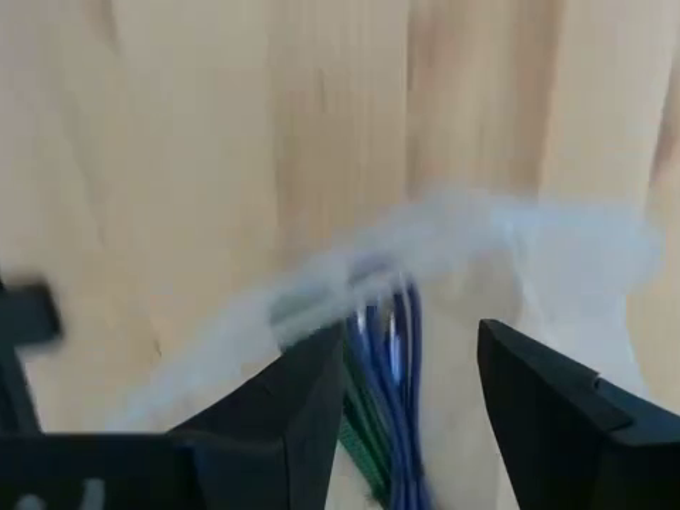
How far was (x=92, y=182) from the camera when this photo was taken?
0.537ft

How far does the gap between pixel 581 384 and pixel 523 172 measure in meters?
0.109

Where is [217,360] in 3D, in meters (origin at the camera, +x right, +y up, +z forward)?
(-0.048, -0.041, 0.184)

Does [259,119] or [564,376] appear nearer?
[564,376]

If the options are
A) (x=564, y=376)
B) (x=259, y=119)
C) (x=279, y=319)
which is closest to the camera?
(x=564, y=376)

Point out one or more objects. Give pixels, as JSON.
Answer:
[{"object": "dark purple cable", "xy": [398, 353]}, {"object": "clear tray", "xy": [546, 255]}, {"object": "green cable", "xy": [359, 424]}]

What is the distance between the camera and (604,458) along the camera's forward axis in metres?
0.057

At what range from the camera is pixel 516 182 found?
16.4 cm

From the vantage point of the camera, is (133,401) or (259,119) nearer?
(259,119)

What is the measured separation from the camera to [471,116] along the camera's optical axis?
0.514 ft

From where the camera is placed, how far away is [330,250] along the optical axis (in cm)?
17.1

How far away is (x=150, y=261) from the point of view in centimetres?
17.2

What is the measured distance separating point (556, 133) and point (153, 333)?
167 millimetres

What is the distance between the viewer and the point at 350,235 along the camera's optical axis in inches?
6.67

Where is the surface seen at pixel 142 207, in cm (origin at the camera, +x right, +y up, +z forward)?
(-6.9, 1.7, 16.6)

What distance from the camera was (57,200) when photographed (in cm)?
16.5

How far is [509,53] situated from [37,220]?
172mm

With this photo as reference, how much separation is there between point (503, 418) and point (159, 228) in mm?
132
